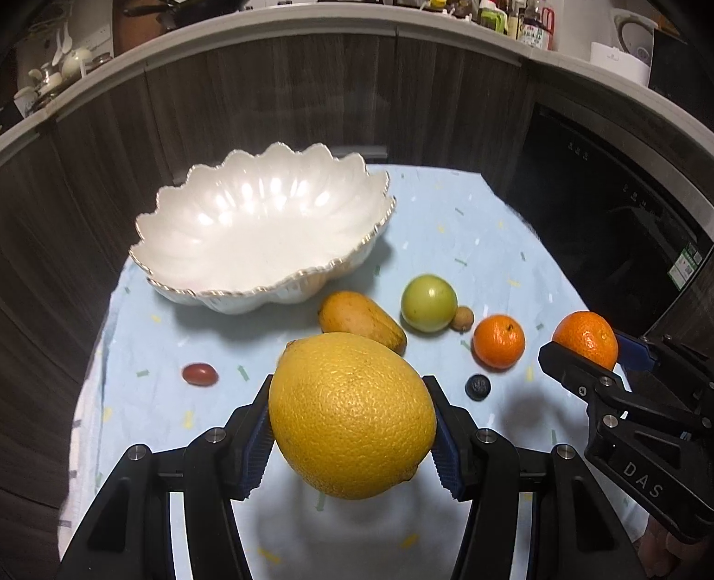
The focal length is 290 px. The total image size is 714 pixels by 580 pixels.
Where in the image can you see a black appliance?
(609, 216)

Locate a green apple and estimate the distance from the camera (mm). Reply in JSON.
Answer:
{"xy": [429, 302], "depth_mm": 221}

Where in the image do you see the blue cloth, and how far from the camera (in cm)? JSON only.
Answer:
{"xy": [447, 234], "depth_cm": 34.2}

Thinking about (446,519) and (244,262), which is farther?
(244,262)

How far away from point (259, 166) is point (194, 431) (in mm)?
343

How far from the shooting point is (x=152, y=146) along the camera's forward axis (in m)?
0.526

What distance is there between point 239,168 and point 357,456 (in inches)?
15.66

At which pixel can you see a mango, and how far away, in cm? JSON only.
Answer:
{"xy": [361, 320], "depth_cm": 21.3}

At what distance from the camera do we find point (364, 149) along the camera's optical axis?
2.238 ft

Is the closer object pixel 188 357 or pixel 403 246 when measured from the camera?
pixel 188 357

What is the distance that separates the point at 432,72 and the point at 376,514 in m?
0.800

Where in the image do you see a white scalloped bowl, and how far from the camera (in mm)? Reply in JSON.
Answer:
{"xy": [261, 225], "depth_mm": 337}

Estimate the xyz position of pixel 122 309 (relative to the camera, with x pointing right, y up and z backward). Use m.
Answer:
(-0.259, -0.016, -0.235)

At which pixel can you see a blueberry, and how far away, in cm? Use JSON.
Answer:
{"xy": [478, 387], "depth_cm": 19.9}

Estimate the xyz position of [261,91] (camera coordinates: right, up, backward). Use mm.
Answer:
(-215, 464, -514)

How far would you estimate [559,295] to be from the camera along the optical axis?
274mm

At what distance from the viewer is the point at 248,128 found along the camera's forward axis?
1.891 feet

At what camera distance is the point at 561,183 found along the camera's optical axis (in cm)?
55.0

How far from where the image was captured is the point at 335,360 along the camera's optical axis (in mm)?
82

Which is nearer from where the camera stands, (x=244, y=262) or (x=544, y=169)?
(x=244, y=262)

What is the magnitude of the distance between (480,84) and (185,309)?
80.8 cm

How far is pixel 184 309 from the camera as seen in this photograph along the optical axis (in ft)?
0.809

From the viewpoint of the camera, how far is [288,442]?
74mm
